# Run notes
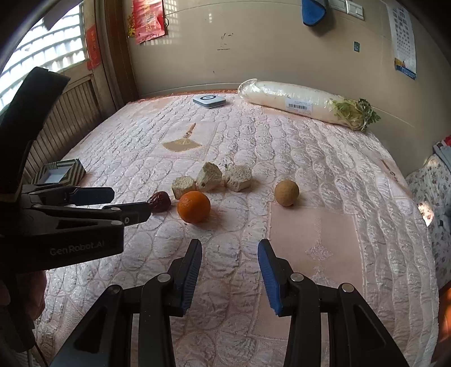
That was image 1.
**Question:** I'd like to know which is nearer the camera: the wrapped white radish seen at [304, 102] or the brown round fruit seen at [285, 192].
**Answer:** brown round fruit

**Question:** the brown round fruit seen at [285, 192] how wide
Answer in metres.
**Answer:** 0.026

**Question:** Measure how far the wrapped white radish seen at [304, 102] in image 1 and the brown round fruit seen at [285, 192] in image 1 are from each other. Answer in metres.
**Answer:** 0.259

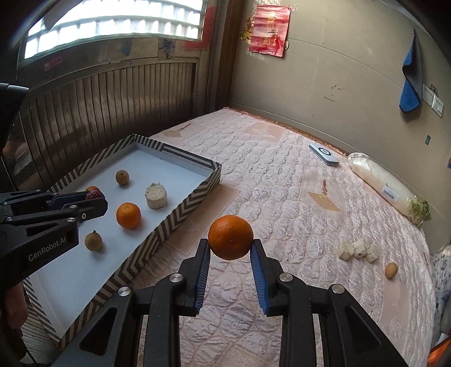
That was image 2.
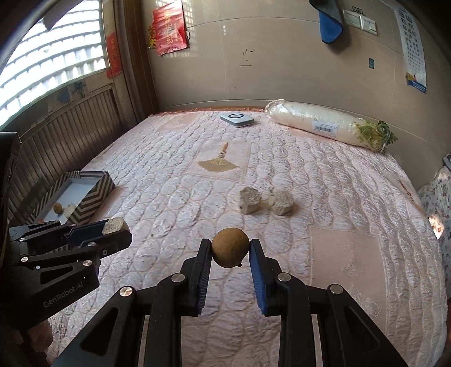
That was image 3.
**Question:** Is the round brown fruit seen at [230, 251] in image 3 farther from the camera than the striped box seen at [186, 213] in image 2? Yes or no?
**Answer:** no

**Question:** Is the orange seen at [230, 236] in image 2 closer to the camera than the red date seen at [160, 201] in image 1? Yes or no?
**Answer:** yes

